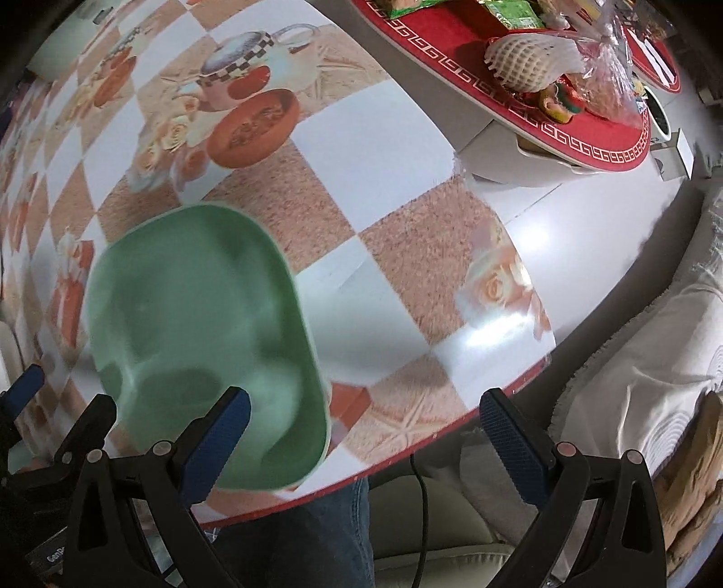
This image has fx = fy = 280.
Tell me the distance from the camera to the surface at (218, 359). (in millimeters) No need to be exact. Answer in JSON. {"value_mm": 113}
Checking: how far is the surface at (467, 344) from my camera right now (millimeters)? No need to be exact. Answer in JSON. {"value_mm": 120}
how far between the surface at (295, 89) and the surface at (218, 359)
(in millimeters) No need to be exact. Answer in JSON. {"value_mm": 131}
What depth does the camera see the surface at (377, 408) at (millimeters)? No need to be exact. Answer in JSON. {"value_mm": 123}
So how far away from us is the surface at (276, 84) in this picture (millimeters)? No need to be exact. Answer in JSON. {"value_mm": 96}
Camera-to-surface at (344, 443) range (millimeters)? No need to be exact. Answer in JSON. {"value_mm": 126}
